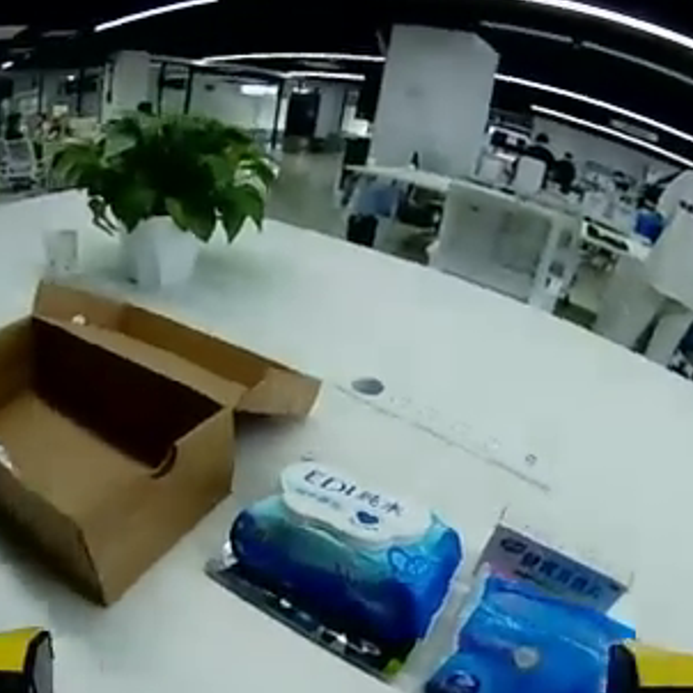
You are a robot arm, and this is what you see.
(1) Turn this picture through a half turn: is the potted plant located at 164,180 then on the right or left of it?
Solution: Right.
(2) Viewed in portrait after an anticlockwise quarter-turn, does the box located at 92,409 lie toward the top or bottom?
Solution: Bottom.
